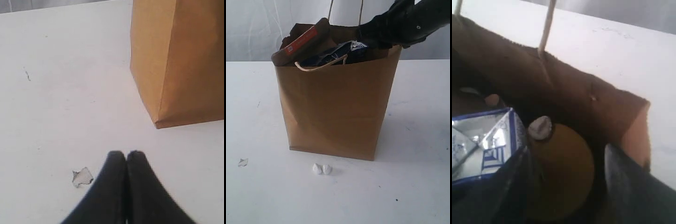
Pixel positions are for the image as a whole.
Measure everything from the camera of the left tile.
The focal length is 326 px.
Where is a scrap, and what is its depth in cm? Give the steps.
Pixel: (81, 175)
Endpoints: (72, 181), (91, 174)
Span in pixels = sqrt((91 - 72)^2 + (181 - 174)^2) = 20 px
Actual span: about 2.0 cm
Depth = focal length * actual span / span in pixels = 326 * 2.0 / 20 = 32.6 cm
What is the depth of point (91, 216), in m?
0.08
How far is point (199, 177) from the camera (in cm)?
33.2
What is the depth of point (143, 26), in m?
0.40
